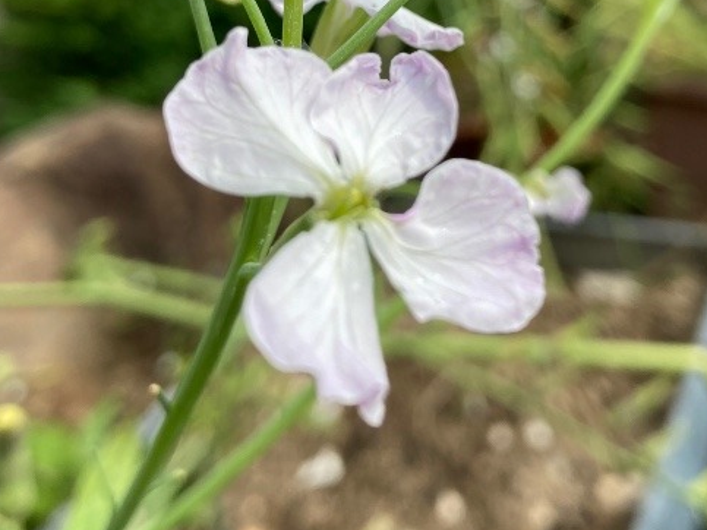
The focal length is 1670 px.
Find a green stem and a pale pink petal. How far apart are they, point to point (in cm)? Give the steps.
Green stem: at (174, 409), depth ≈ 12.4 cm
Pale pink petal: at (322, 316), depth ≈ 11.1 cm
Gap across the image ≈ 1.4 cm
Depth gap = 12.4 - 11.1 = 1.3 cm
Total distance = √(gap across the image² + depth gap²) = √(1.4² + 1.3²) = 1.9 cm
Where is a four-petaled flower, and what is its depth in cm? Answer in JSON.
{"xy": [349, 224], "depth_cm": 11.9}
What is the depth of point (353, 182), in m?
0.119
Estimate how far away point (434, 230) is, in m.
0.118
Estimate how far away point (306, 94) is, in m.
0.112
